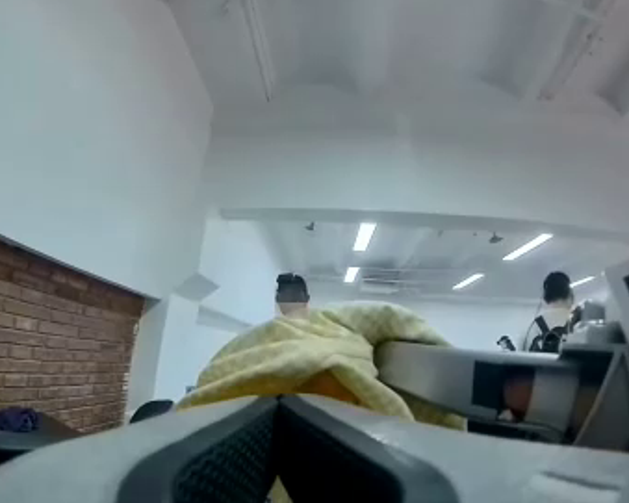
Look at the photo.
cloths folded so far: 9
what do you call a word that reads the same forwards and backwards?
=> a palindrome
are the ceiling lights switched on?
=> yes, the ceiling lights are glowing.
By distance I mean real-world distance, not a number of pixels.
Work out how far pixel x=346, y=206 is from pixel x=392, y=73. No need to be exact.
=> Around 4 ft
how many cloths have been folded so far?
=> 9 cloths have been folded so far.
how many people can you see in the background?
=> there are two people in the background.
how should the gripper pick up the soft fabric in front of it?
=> pinch a raised fold and lift gently
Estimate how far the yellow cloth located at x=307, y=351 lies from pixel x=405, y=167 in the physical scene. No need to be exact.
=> Around 7 ft
